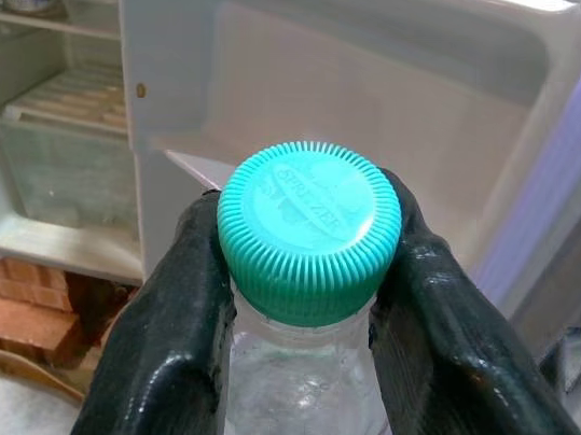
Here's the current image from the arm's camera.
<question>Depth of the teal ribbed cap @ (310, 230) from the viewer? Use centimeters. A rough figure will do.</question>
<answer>The depth is 7 centimeters.</answer>
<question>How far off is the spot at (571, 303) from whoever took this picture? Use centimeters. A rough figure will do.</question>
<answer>Maybe 28 centimeters.</answer>
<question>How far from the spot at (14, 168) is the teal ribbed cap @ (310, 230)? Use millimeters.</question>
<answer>878 millimeters or so.</answer>
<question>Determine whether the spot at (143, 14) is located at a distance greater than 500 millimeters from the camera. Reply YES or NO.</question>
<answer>NO</answer>
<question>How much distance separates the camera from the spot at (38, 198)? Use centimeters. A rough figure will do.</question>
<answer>I'd say 82 centimeters.</answer>
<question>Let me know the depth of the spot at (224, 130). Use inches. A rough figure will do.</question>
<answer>Looks like 18 inches.</answer>
